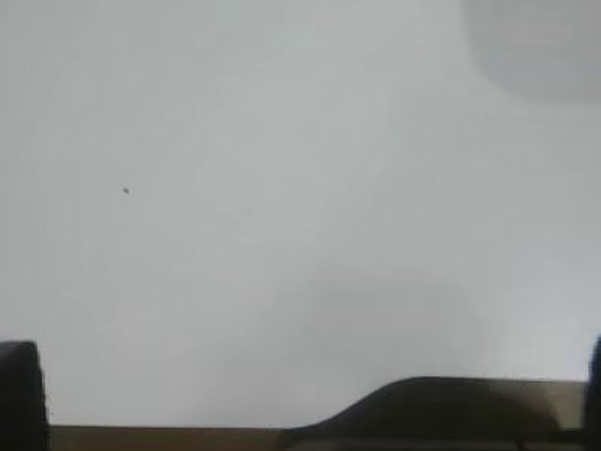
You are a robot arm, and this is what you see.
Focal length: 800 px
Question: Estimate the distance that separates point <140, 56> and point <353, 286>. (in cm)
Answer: Around 12.9 cm

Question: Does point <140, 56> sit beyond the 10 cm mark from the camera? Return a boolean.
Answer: True

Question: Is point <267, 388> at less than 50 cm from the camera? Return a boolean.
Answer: True

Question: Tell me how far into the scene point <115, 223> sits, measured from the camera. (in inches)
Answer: Around 12.8 in

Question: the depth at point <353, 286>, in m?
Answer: Around 0.334 m

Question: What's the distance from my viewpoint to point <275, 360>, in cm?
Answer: Around 32.9 cm

